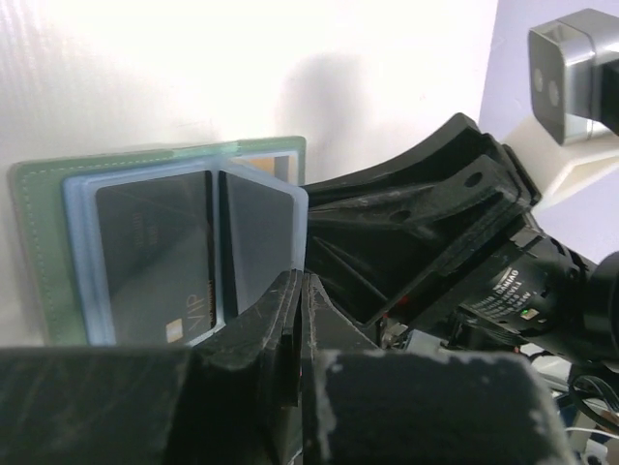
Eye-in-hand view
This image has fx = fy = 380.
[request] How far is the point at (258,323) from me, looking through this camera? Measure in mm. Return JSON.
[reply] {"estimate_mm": 91}
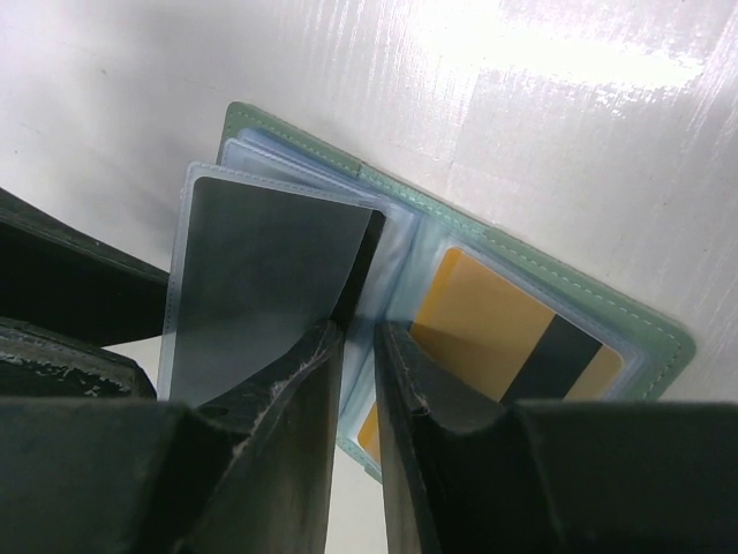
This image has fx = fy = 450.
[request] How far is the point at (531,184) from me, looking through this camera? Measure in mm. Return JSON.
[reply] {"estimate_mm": 116}
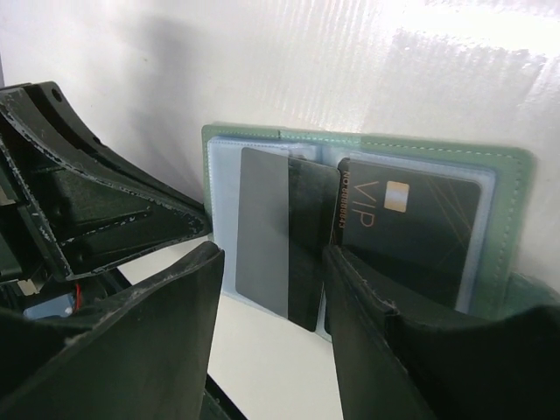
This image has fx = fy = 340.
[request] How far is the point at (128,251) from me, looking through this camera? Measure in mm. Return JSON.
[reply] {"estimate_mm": 190}
